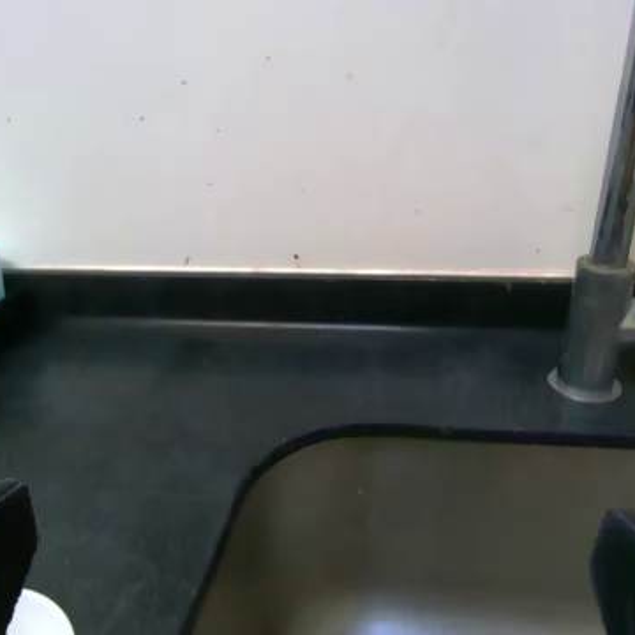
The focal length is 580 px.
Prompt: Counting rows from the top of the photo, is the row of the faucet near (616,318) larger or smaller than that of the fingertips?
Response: smaller

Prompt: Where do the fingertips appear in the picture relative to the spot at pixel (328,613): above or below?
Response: above

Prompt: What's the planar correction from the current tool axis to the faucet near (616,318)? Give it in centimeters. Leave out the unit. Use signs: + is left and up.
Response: -19.4, -10.0

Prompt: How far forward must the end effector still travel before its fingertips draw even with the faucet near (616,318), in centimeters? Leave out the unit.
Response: 26.8

